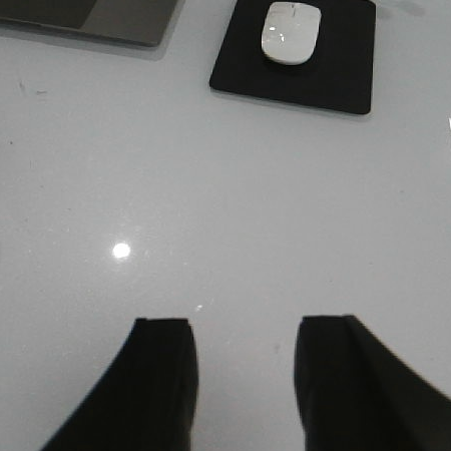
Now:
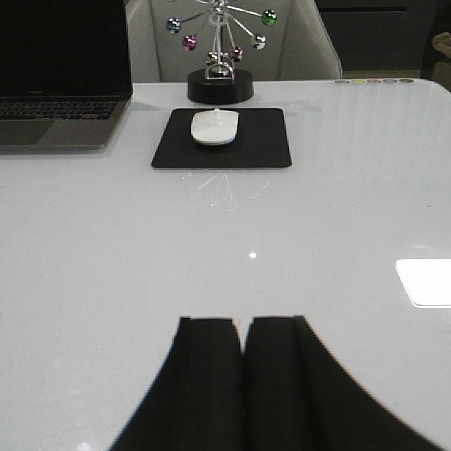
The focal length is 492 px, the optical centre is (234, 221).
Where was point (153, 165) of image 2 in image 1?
[211, 84]
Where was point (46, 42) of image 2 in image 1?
out of view
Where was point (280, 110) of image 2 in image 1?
[373, 5]
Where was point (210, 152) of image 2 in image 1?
[280, 73]
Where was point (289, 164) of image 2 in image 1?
[368, 110]
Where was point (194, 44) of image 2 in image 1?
out of view
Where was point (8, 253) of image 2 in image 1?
[49, 200]
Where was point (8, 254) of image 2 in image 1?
[49, 201]
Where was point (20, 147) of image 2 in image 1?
[63, 30]
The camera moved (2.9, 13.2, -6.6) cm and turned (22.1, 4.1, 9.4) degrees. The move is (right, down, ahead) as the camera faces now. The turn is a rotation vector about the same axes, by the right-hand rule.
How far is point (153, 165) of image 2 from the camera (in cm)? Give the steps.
Same point in image 1: (211, 84)
Lens distortion: small
Corrected for the turn = (211, 84) rotated by (-22.1, -4.1, -9.4) degrees = (170, 285)
Disparity in y = 285 - 165 = 120 px
Pixels from centre = 285 - 221 = 64 px
Depth = (focal length · move down - pixels from centre · move ahead) / disparity = (492 · 13.2 - 64 · (-6.6)) / 120 = (6494.4 - (-422.4)) / 120 = 6916.8 / 120 = 57.6 cm
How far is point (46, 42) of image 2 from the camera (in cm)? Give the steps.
Same point in image 1: out of view, so can't triangulate
Depth by eye ≈ 75.5 cm
